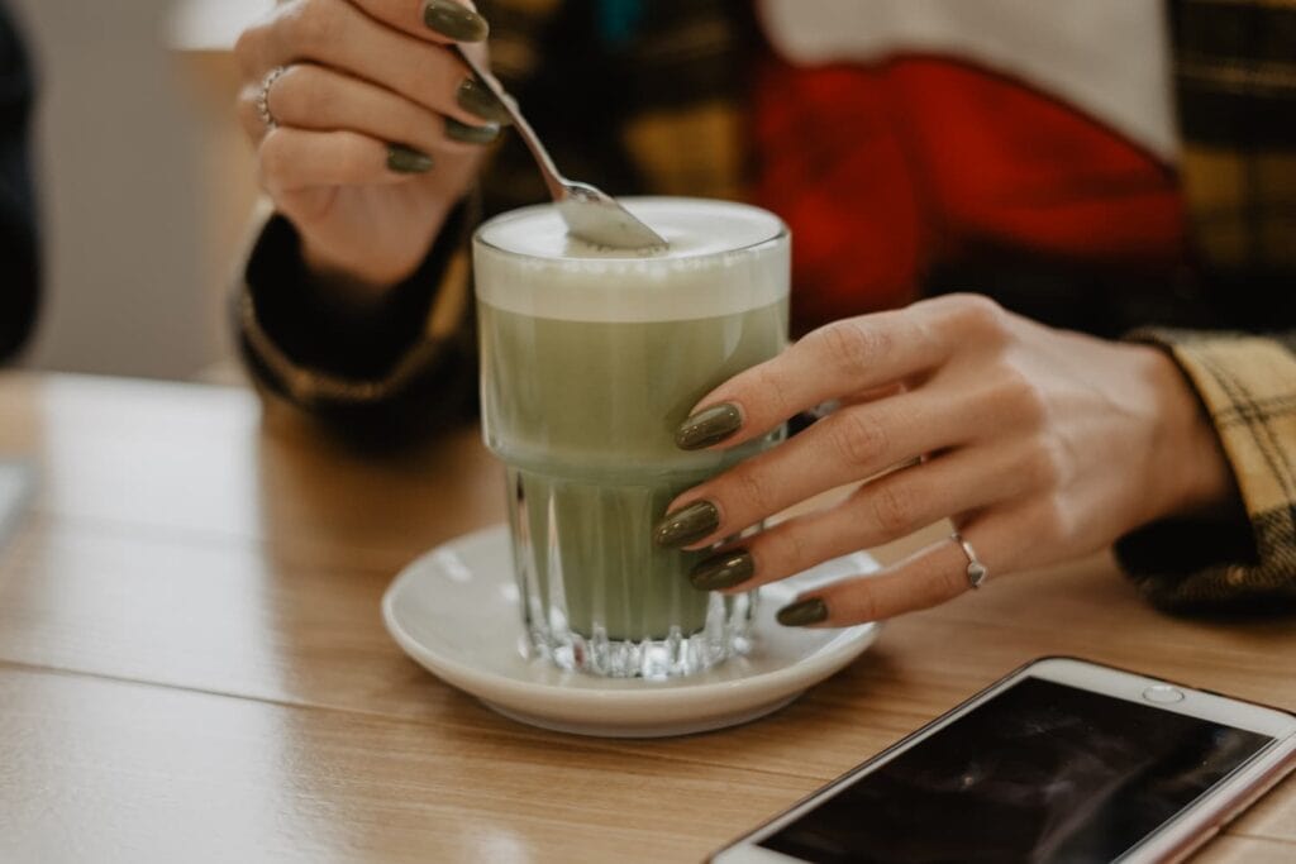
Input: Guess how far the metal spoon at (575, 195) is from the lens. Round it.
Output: Close to 67 cm.
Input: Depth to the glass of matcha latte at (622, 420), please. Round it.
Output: 65 cm from the camera.
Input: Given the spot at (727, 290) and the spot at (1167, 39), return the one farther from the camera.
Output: My answer is the spot at (1167, 39).
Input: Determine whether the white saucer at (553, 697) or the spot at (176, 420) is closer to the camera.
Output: The white saucer at (553, 697).
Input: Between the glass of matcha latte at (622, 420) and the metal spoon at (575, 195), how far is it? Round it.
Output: Best guess: 7 cm.
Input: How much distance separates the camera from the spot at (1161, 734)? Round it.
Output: 62 cm.
